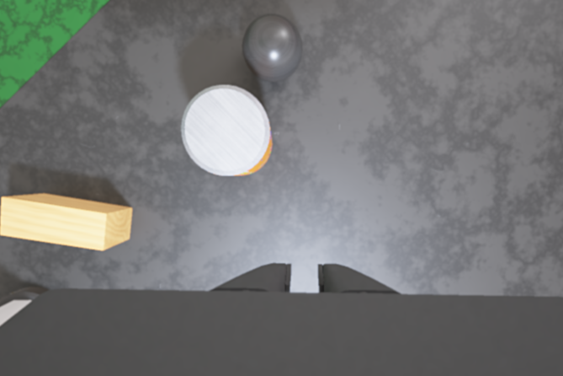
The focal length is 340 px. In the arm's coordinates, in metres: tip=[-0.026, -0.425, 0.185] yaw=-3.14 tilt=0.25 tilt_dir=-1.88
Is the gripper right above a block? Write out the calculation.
Block: pixel (65, 220)
Where the gripper would land: (288, 209)
Gap right in the image ≈ -0.224 m
Gap up in the image ≈ -0.005 m
Image right, in the arm's axes = (cos(yaw), sin(yaw)) = (cos(-3.14), sin(-3.14)) = (-1.000, -0.002)
Image up, in the arm's axes = (-sin(yaw), cos(yaw)) = (0.002, -1.000)
Move = gap right × image right + gap up × image up = -0.224 × (-1.000, -0.002) + (-0.005) × (0.002, -1.000) = (0.224, 0.005) m
Target = tip + move = (-0.026, -0.425) + (0.224, 0.005) = (0.198, -0.420) m
Distance to move = √(0.224² + 0.005²) = 0.224 m
Lined up (within 0.02 m)? 0.224 ≥ 0.02, so no
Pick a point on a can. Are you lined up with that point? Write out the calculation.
Can: pixel (226, 131)
Where the gripper would land: (288, 209)
Gap right in the image ≈ -0.054 m
Gap up in the image ≈ 0.077 m
Image right, in the arm's axes = (cos(yaw), sin(yaw)) = (cos(-3.14), sin(-3.14)) = (-1.000, -0.002)
Image up, in the arm's axes = (-sin(yaw), cos(yaw)) = (0.002, -1.000)
Move = gap right × image right + gap up × image up = -0.054 × (-1.000, -0.002) + 0.077 × (0.002, -1.000) = (0.054, -0.077) m
Target = tip + move = (-0.026, -0.425) + (0.054, -0.077) = (0.028, -0.502) m
Distance to move = √(0.054² + (-0.077)²) = 0.094 m
Lined up (within 0.02 m)? 0.094 ≥ 0.02, so no
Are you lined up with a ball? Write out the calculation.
Ball: pixel (272, 47)
Where the gripper would land: (288, 209)
Gap right in the image ≈ -0.017 m
Gap up in the image ≈ 0.159 m
Image right, in the arm's axes = (cos(yaw), sin(yaw)) = (cos(-3.14), sin(-3.14)) = (-1.000, -0.002)
Image up, in the arm's axes = (-sin(yaw), cos(yaw)) = (0.002, -1.000)
Move = gap right × image right + gap up × image up = -0.017 × (-1.000, -0.002) + 0.159 × (0.002, -1.000) = (0.017, -0.159) m
Target = tip + move = (-0.026, -0.425) + (0.017, -0.159) = (-0.009, -0.584) m
Distance to move = √(0.017² + (-0.159)²) = 0.160 m
Lined up (within 0.02 m)? 0.160 ≥ 0.02, so no
